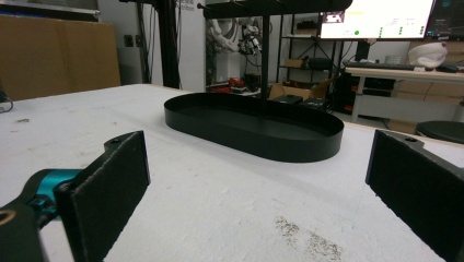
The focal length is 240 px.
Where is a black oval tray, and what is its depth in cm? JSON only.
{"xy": [293, 133], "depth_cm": 36.6}
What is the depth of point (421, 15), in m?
1.344
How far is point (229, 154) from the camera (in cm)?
29.8
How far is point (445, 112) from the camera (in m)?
1.504
